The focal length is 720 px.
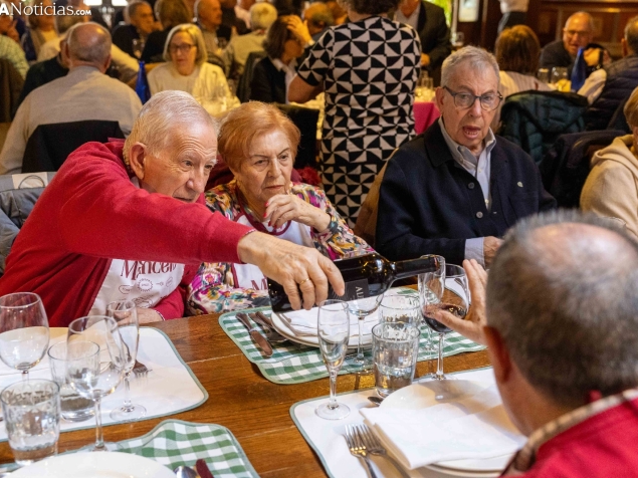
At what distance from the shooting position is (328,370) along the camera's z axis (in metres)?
1.44

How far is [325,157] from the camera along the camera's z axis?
3.91m

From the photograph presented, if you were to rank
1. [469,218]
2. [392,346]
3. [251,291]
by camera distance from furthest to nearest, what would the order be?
[469,218] → [251,291] → [392,346]

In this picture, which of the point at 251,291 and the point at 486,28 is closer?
the point at 251,291

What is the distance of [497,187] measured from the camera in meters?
2.64

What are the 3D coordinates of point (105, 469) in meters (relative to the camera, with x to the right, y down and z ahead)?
(-0.34, 0.37, 1.16)

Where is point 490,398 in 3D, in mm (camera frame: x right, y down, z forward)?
(331, 307, 1398)

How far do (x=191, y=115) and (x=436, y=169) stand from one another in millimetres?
982

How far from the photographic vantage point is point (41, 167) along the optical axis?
3.28 meters

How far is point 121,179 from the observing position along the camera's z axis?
1.72 m

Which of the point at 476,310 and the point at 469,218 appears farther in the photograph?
the point at 469,218

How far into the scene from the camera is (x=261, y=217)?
7.87 ft

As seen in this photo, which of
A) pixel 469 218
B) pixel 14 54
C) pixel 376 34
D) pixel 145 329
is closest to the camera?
pixel 145 329

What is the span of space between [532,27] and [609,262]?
31.4ft

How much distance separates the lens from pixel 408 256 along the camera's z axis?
2512 millimetres

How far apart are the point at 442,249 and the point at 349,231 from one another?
0.33m

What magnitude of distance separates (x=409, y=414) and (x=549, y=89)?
4.12 meters

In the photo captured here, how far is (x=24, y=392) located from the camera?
117cm

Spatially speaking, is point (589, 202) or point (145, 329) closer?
point (145, 329)

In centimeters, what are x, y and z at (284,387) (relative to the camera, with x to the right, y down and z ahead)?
(-7, 31, 152)

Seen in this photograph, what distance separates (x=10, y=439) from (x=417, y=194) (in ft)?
5.55

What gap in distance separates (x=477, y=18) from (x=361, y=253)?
8448 millimetres

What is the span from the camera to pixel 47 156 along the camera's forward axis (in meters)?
3.30
